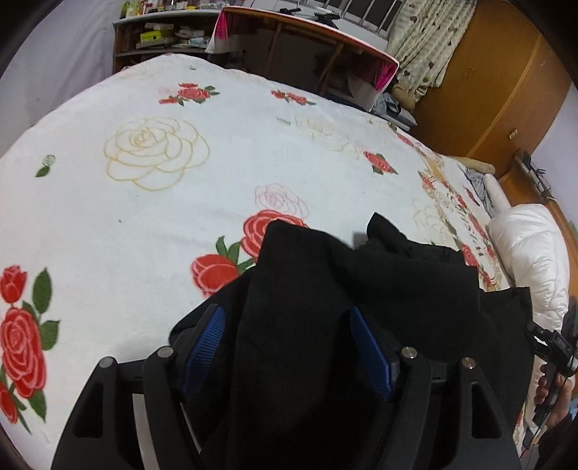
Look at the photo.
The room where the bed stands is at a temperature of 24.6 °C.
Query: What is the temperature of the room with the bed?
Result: 24.6 °C
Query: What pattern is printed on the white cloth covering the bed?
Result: Roses with green leaves
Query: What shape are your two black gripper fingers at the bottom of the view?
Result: They are tapered, narrowing from a wide base to a rounded tip.
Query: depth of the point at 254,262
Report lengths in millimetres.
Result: 237
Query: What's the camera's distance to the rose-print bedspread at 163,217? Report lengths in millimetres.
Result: 223
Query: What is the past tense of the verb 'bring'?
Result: Brought
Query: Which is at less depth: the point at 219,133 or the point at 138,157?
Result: point at 138,157
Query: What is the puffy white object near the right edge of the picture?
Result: A pillow
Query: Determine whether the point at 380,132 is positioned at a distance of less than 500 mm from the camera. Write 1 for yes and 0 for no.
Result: 0
